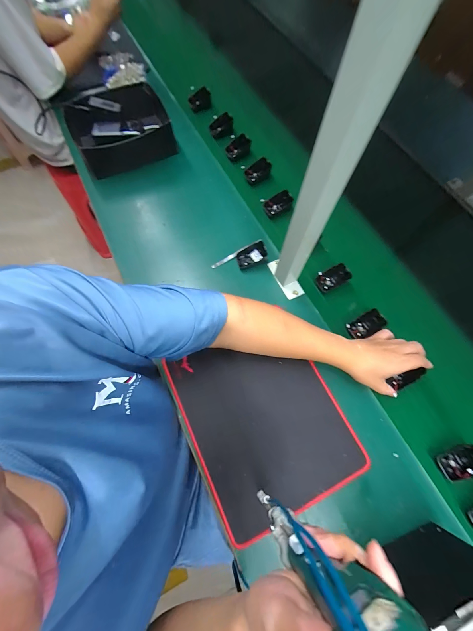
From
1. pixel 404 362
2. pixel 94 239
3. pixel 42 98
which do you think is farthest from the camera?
pixel 94 239

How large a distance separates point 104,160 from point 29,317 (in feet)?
1.84

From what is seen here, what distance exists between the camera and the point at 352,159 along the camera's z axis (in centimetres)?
28.5

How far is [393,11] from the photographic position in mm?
173

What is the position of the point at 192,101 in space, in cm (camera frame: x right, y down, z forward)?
(-11.8, -56.9, 66.7)

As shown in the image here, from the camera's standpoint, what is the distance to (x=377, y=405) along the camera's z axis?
1.558 feet

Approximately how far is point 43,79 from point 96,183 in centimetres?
24.3

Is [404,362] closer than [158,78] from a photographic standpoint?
Yes

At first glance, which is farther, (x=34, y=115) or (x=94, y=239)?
(x=94, y=239)

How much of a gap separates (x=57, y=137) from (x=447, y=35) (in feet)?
5.18

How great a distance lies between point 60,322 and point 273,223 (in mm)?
518

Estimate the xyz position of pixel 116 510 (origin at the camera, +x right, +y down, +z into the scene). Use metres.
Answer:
(-0.114, 0.185, 0.238)

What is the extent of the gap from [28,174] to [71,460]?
5.121ft

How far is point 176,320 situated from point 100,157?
52.1 centimetres

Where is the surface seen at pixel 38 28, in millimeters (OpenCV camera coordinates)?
(-488, -708, 620)

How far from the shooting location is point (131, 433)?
29.0 centimetres

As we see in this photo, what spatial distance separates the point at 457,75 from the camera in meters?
1.11

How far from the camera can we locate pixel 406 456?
1.455 feet

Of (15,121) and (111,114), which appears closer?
(111,114)

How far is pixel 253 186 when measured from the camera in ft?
2.10

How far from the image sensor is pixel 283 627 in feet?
0.55

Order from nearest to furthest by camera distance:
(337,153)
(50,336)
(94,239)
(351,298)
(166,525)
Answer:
(50,336), (337,153), (166,525), (351,298), (94,239)

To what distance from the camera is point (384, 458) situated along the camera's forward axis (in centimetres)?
44.7
